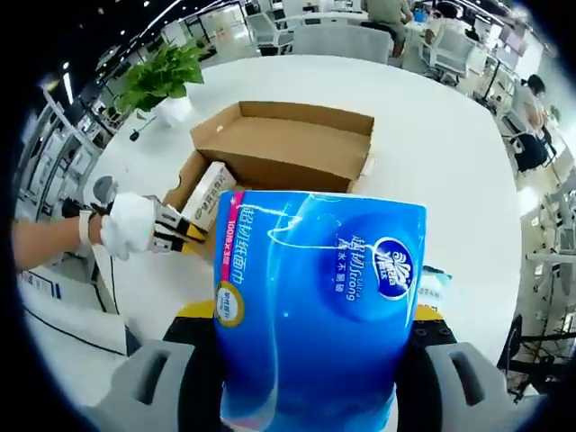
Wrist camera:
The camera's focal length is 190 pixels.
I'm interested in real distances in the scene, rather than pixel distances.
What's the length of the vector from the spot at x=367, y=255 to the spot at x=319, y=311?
~27 millimetres.
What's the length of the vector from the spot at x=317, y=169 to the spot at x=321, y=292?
~200 millimetres.
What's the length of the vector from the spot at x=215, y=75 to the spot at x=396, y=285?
~1076 millimetres.
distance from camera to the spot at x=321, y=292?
~65 millimetres.
